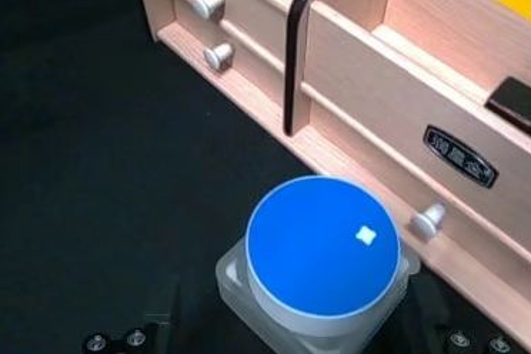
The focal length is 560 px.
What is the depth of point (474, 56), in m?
0.245
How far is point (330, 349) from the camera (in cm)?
19.3
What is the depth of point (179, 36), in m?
0.329
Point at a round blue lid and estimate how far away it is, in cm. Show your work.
Position in the image: (323, 247)
Edge pixels: (246, 246), (398, 246)
Size in the image = 398 − 246 = 152 px
Physical size ≈ 5.3 cm
Depth = focal length × physical size ÷ size in the image = 560 × 5.3 ÷ 152 = 19.5 cm
